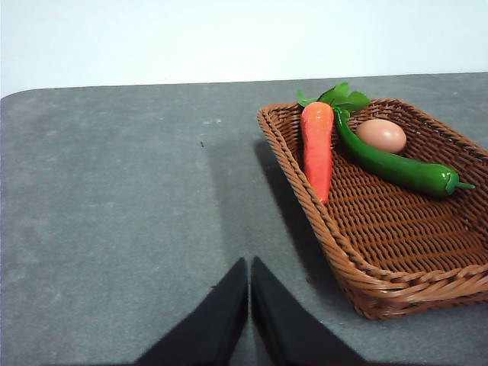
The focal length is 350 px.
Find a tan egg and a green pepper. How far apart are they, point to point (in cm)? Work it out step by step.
Tan egg: at (382, 133), depth ~ 40.4 cm
Green pepper: at (435, 179), depth ~ 33.0 cm
Offset across the image ~ 5.8 cm
Depth offset = 40.4 - 33.0 = 7.4 cm
Total distance = sqrt(offset across the image**2 + depth offset**2) = sqrt(5.8**2 + 7.4**2) = 9.4 cm
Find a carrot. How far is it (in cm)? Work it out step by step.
Position in the image: (317, 114)
Opposite edges: (303, 152), (331, 152)
Apparent span = 331 - 303 = 28 px
Actual span ~ 2.9 cm
Distance from the camera = focal length * actual span / apparent span = 350 * 2.9 / 28 = 36.2 cm
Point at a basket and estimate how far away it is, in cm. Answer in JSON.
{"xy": [406, 252], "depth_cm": 28.7}
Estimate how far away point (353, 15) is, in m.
0.698
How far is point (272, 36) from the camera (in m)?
0.691
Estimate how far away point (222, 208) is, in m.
0.355
